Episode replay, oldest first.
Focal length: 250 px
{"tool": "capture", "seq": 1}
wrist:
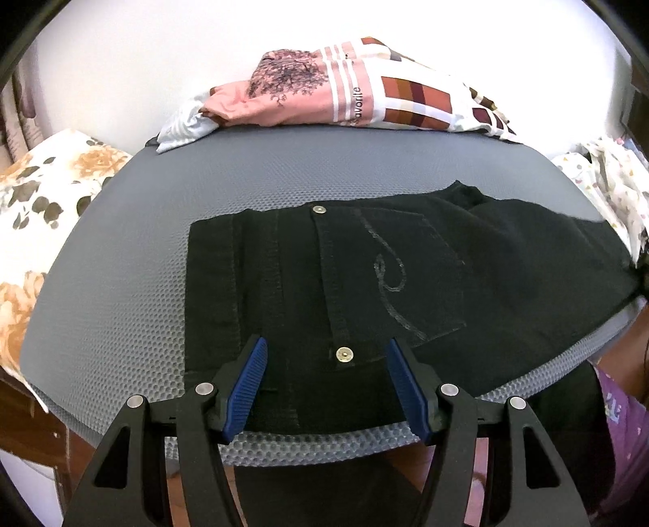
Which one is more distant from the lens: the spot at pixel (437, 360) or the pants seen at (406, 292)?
pants seen at (406, 292)
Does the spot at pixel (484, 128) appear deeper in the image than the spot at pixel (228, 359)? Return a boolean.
true
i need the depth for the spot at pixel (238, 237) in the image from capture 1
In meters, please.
0.183
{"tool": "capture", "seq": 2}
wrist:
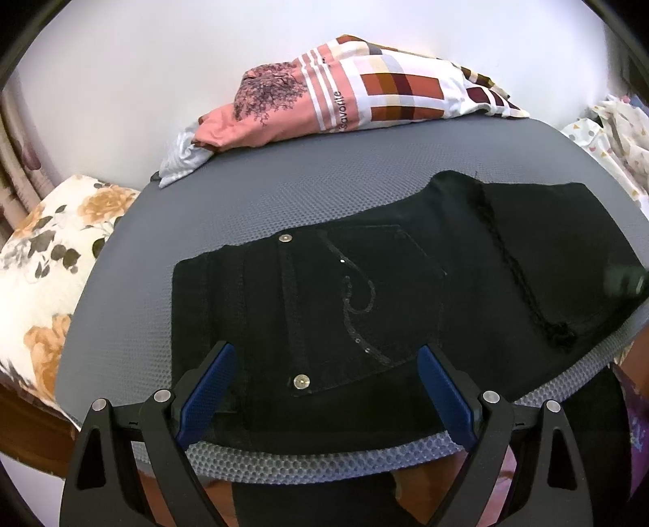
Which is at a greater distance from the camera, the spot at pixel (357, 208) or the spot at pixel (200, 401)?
spot at pixel (357, 208)
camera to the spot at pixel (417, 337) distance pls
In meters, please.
0.162
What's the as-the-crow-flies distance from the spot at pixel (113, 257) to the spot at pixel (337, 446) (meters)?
0.512
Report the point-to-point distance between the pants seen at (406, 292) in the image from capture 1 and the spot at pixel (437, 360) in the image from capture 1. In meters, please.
0.054
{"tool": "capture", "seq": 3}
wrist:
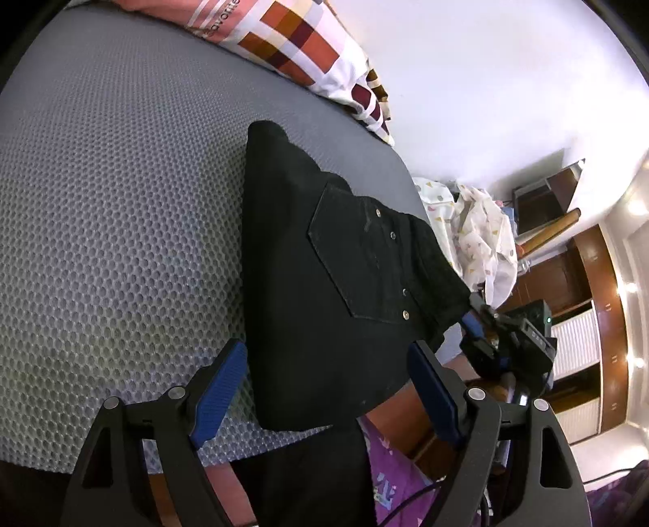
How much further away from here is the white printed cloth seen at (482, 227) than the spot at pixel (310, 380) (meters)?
0.782
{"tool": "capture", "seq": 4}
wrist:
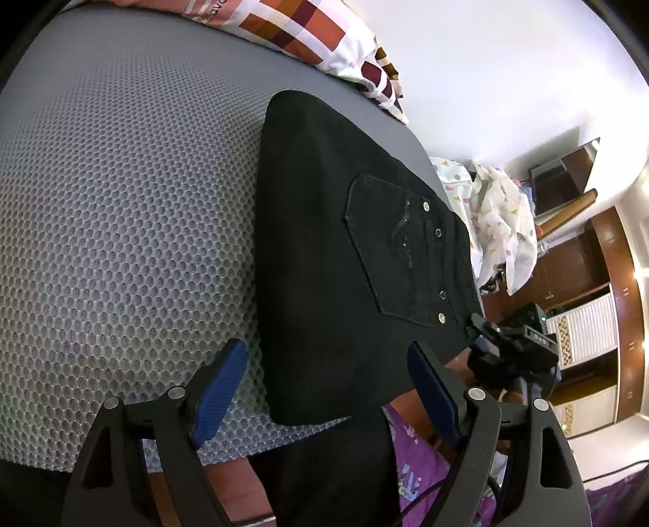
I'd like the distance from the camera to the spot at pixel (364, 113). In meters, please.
0.423
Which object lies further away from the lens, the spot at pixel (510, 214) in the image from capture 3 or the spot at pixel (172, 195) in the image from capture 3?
spot at pixel (510, 214) in the image from capture 3
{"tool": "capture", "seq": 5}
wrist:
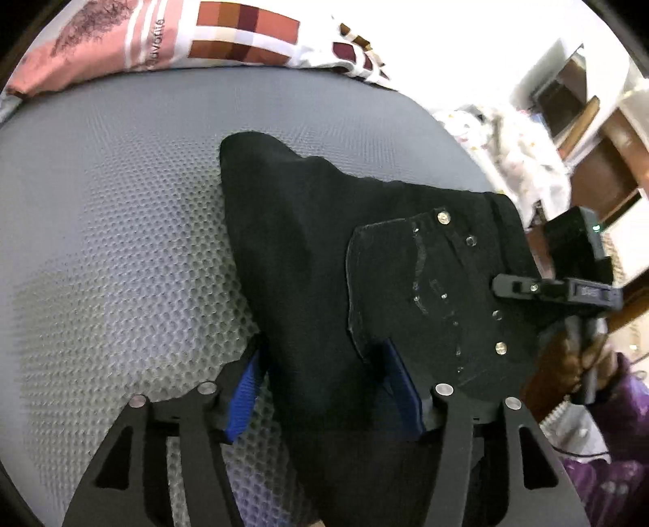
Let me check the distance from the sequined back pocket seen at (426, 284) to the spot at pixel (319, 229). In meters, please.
0.071
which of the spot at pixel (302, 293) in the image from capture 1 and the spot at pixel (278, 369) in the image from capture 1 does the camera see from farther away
spot at pixel (302, 293) in the image from capture 1
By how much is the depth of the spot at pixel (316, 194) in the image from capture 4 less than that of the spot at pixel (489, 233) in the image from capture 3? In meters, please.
0.767
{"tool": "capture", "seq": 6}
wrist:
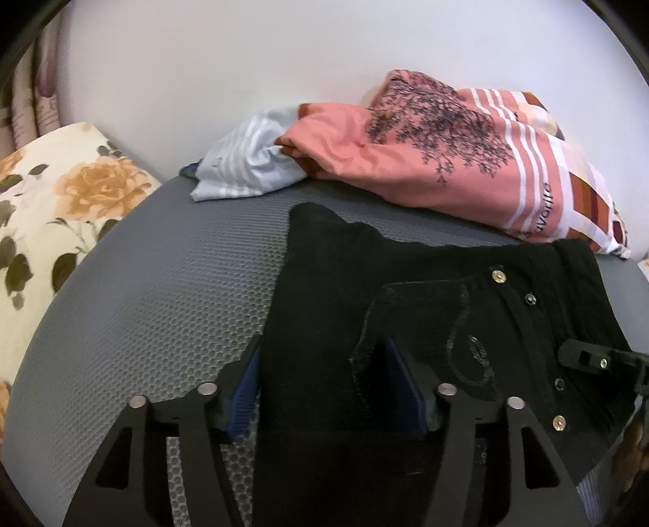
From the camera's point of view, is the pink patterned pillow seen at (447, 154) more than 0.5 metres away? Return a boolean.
false
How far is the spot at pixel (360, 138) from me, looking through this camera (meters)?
0.278
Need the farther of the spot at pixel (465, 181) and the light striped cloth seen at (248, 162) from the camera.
light striped cloth seen at (248, 162)
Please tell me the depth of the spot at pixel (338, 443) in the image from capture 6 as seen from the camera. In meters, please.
0.089
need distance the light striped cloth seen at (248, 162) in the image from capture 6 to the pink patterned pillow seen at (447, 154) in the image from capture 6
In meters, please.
0.235
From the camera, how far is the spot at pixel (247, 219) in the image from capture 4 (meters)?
0.171
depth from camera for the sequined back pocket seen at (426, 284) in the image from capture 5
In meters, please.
0.141
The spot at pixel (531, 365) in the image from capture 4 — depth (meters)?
0.186
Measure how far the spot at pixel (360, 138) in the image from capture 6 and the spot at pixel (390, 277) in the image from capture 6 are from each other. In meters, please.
0.206
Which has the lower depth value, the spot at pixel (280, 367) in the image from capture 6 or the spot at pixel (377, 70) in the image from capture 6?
spot at pixel (280, 367) in the image from capture 6
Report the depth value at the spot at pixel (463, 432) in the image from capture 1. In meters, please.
0.053
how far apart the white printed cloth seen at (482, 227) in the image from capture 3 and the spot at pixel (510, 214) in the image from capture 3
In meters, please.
0.366
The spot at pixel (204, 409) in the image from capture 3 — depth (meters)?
0.068
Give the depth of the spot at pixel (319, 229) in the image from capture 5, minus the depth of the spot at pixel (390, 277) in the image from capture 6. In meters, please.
-0.032
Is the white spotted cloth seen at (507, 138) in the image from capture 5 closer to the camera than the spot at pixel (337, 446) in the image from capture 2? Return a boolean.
false
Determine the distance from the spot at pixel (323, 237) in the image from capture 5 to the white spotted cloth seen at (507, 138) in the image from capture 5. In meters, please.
1.052
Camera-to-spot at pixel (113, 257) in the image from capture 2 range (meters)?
0.367
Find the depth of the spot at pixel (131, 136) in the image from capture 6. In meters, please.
0.371
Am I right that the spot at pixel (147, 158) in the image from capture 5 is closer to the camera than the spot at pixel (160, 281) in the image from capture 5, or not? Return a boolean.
false
